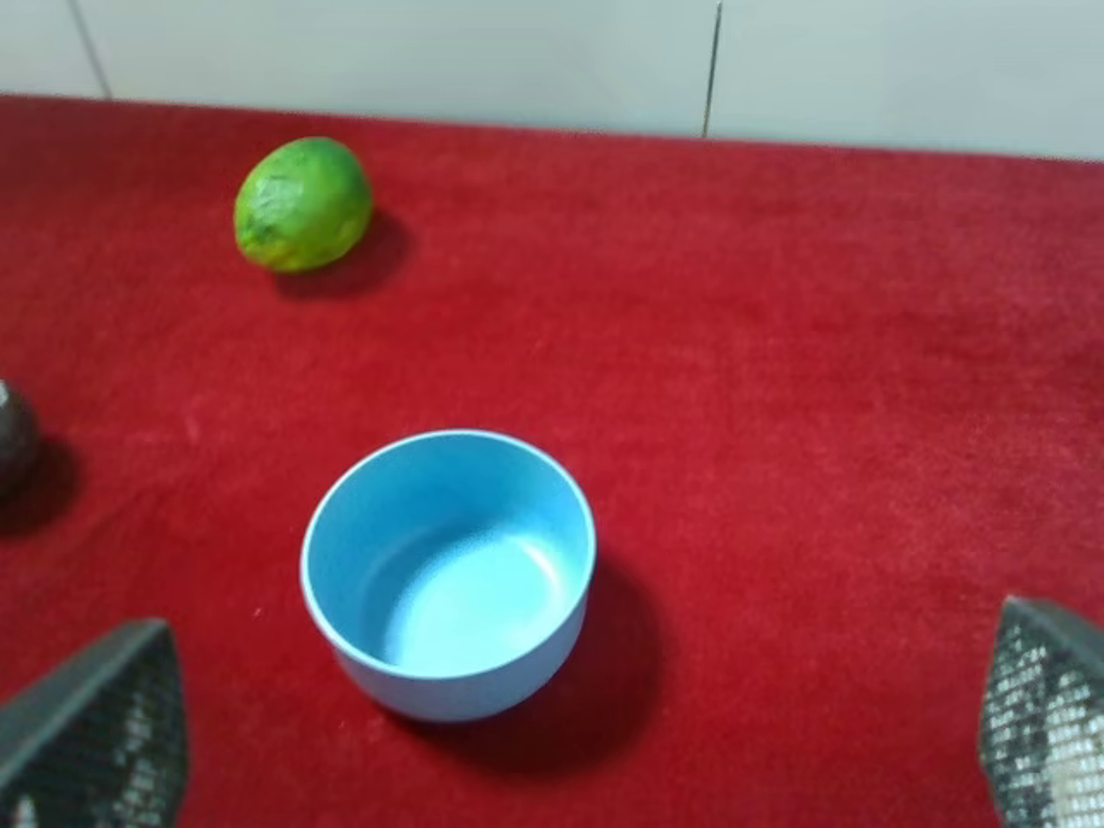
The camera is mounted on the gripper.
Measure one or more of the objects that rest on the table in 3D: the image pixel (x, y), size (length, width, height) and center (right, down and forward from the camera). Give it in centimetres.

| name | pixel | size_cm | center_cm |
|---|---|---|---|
| light blue bowl | [447, 573] | [11.4, 11.1, 5.7] | [-4.1, 7.0, 43.3] |

